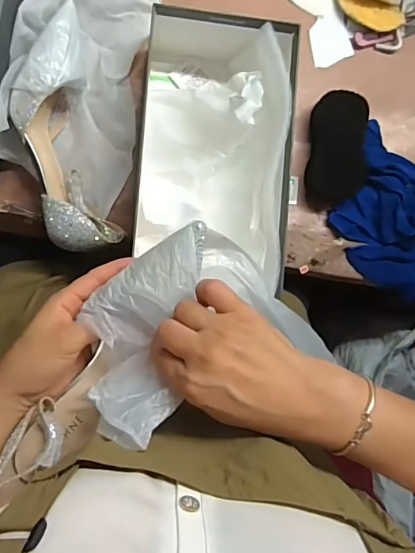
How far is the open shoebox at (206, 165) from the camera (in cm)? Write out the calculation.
Edge pixels: (290, 24), (272, 292)
Actual size ≈ 29.8 cm
Size in the image = √((290 - 272)² + (292 - 24)²) = 269 px
Focal length ≈ 450 px
Distance = focal length × actual size / size in the image = 450 × 29.8 / 269 = 49.9 cm
